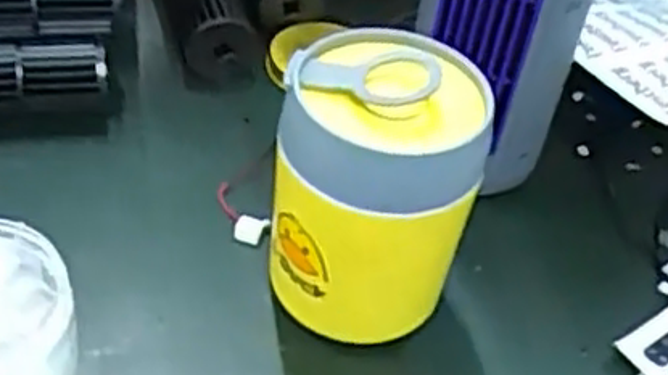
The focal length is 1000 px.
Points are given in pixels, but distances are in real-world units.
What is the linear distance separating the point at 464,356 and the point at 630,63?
19.2 centimetres

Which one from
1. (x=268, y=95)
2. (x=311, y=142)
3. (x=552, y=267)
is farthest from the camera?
(x=268, y=95)

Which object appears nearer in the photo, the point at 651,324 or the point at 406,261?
the point at 406,261

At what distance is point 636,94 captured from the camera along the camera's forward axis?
1.787ft

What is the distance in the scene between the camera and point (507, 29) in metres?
0.52

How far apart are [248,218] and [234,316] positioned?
0.198 feet

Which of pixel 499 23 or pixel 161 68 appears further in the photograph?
pixel 161 68

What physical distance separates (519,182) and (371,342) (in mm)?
151

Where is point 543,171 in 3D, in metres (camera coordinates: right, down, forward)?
(0.123, -0.010, 0.596)

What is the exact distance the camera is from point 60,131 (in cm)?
58.5

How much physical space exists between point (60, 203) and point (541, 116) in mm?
277

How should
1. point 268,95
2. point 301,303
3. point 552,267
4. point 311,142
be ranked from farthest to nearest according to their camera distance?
point 268,95
point 552,267
point 301,303
point 311,142

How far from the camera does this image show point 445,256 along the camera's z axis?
45.8 centimetres

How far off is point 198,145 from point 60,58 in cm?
9.7

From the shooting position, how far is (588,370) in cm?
50.6

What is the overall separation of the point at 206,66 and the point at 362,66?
8.13 inches

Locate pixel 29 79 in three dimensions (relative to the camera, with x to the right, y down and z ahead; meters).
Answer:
(-0.178, -0.063, 0.574)

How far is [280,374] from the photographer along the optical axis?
1.567 ft

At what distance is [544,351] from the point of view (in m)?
0.51

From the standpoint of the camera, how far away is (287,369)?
0.48 m

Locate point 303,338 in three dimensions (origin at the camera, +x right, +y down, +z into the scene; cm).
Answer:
(-1.5, 7.5, 49.7)

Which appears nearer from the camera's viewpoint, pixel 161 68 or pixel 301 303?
pixel 301 303

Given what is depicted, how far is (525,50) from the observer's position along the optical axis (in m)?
0.51
